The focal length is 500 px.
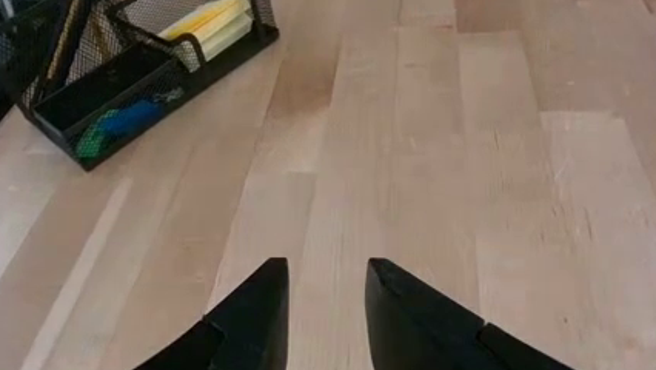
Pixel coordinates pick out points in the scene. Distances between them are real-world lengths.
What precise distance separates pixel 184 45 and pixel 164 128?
6.6 centimetres

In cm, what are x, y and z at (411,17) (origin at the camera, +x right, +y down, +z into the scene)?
(7.1, -14.4, 44.1)

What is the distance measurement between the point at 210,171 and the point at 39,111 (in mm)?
149

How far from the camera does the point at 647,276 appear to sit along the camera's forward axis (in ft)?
0.832

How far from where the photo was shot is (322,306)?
25.9cm

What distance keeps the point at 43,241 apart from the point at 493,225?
0.911ft

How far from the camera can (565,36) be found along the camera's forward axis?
1.300 ft

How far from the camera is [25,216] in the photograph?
326 millimetres

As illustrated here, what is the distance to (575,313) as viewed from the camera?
244 mm

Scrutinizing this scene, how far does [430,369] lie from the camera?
7.2 cm

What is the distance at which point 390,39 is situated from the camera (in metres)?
0.422

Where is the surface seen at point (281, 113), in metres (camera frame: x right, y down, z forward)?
(-0.036, -0.053, 0.373)

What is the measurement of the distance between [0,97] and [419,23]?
36.7cm

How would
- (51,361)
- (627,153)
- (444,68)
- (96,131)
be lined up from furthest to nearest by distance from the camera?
(444,68) → (96,131) → (627,153) → (51,361)

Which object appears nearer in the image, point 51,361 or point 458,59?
point 51,361

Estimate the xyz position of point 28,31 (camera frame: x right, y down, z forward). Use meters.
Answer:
(-0.215, -0.110, 0.340)

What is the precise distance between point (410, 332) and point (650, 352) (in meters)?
0.204

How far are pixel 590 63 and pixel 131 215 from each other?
0.335m

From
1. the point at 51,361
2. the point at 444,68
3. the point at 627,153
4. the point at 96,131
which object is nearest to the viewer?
the point at 51,361

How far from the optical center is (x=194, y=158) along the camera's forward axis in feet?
1.146

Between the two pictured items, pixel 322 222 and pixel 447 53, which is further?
pixel 447 53

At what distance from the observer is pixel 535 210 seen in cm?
28.8

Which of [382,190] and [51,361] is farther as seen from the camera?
[382,190]
